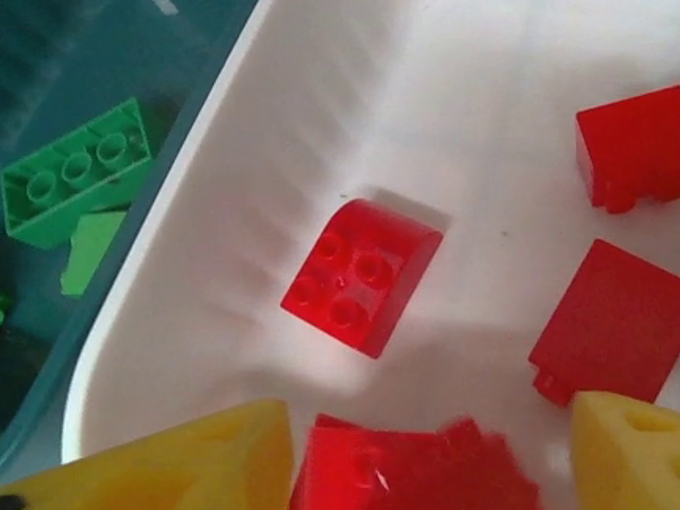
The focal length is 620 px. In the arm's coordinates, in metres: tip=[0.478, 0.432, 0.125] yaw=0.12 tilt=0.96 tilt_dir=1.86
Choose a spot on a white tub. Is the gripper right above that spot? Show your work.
White tub: at (463, 52)
Going straight down, the gripper lands at: (498, 465)
Gap right in the picture ≈ -0.005 m
Gap up in the picture ≈ 0.150 m
Picture right, in the arm's axes = (cos(yaw), sin(yaw)) = (cos(0.12), sin(0.12)) = (0.993, 0.120)
Picture up, in the arm's axes = (-sin(yaw), cos(yaw)) = (-0.120, 0.993)
Move = gap right × picture right + gap up × picture up = -0.005 × (0.993, 0.120) + 0.150 × (-0.120, 0.993) = (-0.023, 0.148) m
Target = tip + move = (0.478, 0.432) + (-0.023, 0.148) = (0.455, 0.580) m
Distance to move = √((-0.023)² + 0.148²) = 0.150 m
Lined up (within 0.02 m)? 0.150 ≥ 0.02, so no
